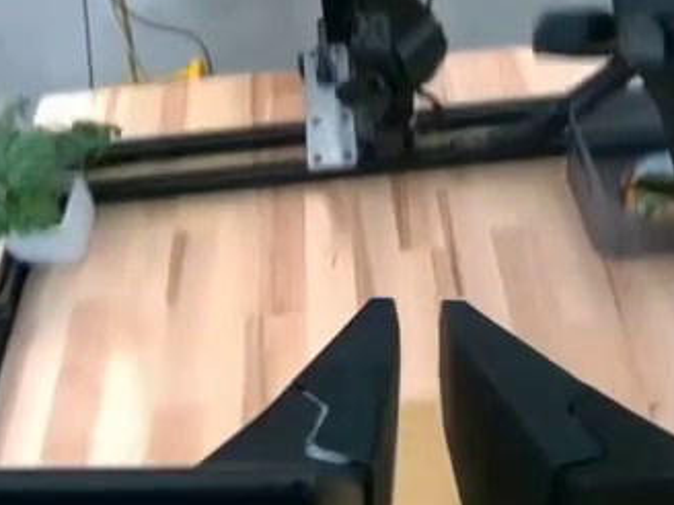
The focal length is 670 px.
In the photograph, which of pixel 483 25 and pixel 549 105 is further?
pixel 483 25

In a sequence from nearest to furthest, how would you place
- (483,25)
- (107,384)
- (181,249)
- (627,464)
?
(627,464)
(107,384)
(181,249)
(483,25)

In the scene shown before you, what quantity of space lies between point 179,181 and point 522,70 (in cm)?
40.2

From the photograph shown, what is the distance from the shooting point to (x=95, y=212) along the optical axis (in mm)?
687

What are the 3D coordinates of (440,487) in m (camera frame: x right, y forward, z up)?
(0.077, 0.500, -0.173)

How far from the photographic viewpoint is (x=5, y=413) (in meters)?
0.568

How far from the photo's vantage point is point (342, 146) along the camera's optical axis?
679 mm

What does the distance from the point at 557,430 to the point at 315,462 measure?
2.4 cm

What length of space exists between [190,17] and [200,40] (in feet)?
0.461

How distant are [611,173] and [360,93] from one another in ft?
0.870

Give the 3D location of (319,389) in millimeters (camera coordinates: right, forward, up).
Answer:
(-2, 75, -15)

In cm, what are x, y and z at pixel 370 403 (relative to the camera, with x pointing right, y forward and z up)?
(0.4, 7.1, -1.6)

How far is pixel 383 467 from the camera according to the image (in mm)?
65

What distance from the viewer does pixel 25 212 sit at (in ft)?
1.849

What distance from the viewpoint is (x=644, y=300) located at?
0.571 m

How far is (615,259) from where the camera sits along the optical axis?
597 millimetres

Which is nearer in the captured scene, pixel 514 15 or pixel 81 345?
pixel 81 345

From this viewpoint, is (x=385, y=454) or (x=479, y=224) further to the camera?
(x=479, y=224)

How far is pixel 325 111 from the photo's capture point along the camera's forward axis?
709 millimetres

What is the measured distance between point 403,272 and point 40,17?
2232mm

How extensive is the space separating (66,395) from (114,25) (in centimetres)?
201.0

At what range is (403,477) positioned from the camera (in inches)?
19.95

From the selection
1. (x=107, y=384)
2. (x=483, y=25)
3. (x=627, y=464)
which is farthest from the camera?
(x=483, y=25)
